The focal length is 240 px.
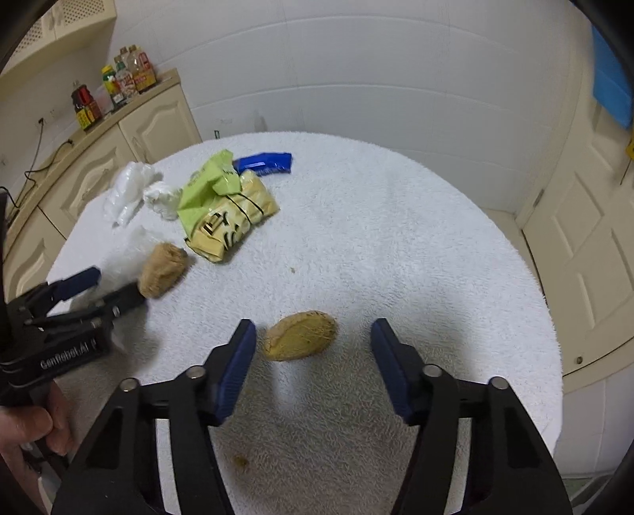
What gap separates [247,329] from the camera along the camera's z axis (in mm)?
104

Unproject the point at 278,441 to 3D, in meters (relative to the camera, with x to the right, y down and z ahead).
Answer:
(-0.015, 0.085, 0.090)

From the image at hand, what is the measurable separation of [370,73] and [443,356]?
3.123 ft

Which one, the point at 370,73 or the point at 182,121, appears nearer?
the point at 370,73

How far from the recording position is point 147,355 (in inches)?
4.68

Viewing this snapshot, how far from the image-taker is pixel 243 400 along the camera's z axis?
10.3 centimetres

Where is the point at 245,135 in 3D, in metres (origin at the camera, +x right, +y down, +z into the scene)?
(-0.082, -0.155, 0.270)

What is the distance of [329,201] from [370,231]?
0.042 meters

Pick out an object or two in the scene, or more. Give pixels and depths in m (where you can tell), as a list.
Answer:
- peel [300,334]: 0.108 m
- lattice-front cupboard [71,16]
- cream panelled door [593,239]
- black cable [36,158]
- round table [396,239]: 0.151 m

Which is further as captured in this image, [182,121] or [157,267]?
[182,121]

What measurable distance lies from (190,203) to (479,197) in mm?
1323

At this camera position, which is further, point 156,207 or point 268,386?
point 156,207

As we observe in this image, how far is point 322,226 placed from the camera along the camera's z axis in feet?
0.537

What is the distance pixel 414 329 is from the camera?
11.5 centimetres

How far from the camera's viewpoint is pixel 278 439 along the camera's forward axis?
9.0 centimetres

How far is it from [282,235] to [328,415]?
115 millimetres

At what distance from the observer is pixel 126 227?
0.668 ft

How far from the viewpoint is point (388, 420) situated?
9.1 centimetres
